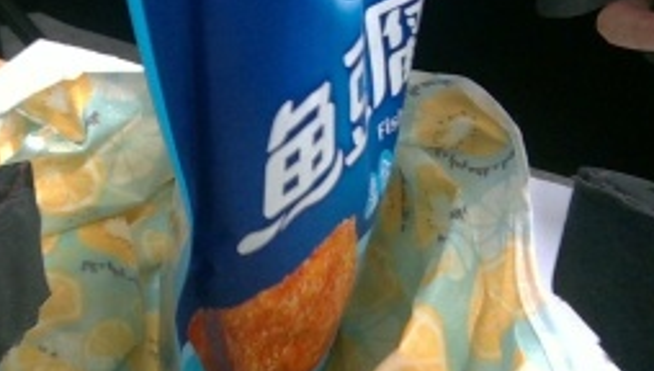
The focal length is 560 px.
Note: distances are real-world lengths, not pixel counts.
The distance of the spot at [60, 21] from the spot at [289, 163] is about 148 centimetres.
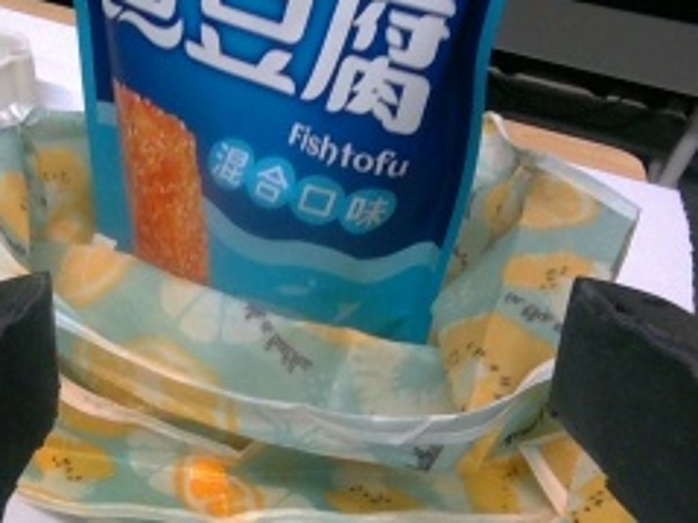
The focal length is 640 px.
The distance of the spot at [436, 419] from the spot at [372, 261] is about 7 centimetres.
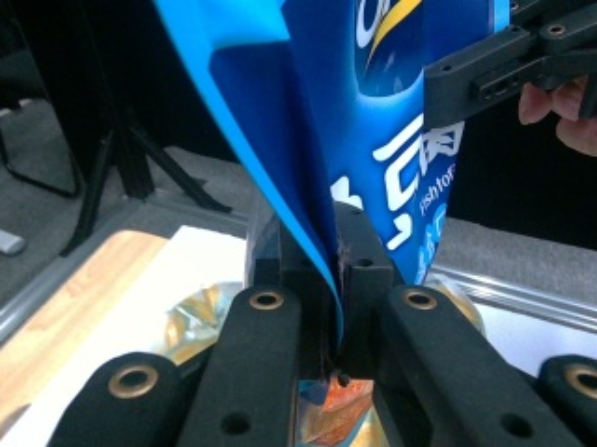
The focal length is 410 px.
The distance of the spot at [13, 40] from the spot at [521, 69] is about 213 centimetres.
